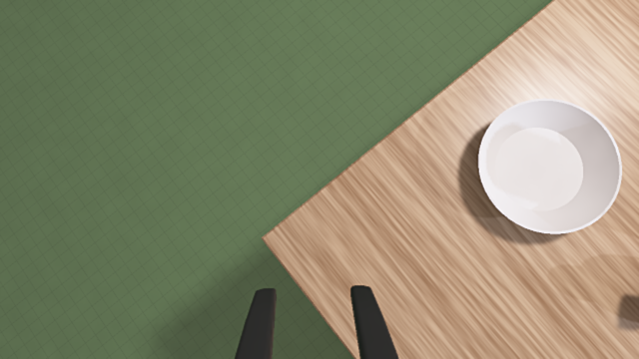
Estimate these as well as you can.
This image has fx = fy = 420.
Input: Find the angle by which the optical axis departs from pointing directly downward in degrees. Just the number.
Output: 10
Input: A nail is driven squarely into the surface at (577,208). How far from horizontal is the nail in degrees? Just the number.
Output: 45
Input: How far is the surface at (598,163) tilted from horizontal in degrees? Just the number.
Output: 46
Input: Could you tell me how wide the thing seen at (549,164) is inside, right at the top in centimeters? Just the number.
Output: 13.0
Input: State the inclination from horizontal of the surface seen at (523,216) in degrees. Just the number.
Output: 46
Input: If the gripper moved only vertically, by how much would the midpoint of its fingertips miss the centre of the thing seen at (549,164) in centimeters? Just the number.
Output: 22.9
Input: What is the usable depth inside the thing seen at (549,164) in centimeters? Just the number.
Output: 2.3
